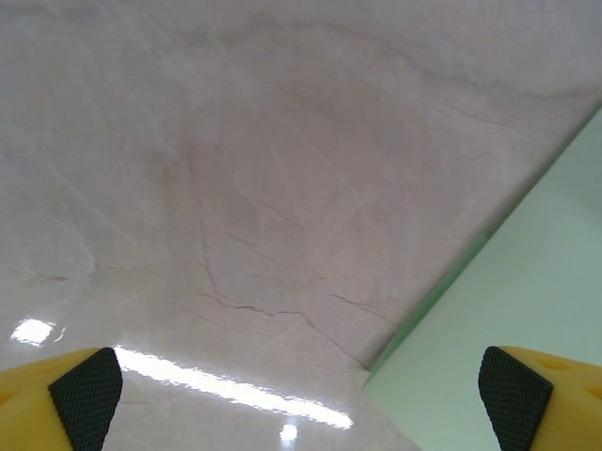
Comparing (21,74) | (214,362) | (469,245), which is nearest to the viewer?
(21,74)

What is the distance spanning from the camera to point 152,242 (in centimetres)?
14.0

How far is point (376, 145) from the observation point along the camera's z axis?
0.520ft

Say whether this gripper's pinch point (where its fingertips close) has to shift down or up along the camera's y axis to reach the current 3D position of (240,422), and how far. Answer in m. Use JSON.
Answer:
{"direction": "down", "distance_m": 0.050}

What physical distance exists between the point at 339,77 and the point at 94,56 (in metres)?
0.09

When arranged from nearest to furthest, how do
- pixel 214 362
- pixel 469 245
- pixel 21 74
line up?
pixel 21 74
pixel 214 362
pixel 469 245

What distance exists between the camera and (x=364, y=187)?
160mm

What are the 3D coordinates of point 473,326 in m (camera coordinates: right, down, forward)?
(0.091, 0.051, 0.187)

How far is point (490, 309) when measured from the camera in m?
0.19

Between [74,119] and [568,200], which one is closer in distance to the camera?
[74,119]

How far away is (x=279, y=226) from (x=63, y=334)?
3.57 inches

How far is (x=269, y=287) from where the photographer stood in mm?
155

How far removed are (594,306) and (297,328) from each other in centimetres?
17.6

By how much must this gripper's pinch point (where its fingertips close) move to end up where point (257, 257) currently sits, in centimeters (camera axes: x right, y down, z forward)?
(-1.7, -2.2, 5.9)

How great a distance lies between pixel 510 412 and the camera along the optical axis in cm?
8.2

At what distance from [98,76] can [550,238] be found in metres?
0.22

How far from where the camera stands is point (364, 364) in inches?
6.79

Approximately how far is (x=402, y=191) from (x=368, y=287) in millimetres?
46

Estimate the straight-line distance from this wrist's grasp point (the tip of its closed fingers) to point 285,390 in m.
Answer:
0.08

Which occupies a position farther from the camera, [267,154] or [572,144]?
[572,144]

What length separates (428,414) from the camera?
18.7 centimetres

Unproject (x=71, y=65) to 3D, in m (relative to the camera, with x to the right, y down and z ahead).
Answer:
(-0.077, -0.055, 0.125)

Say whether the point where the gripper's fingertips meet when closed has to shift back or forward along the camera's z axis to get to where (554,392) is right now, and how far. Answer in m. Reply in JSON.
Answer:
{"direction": "back", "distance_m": 0.025}

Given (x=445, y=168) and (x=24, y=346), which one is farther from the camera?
(x=445, y=168)

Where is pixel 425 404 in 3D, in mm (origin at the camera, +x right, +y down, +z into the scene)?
(66, 90, 186)

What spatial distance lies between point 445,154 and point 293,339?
0.355 feet

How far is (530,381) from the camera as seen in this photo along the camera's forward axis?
0.244 ft
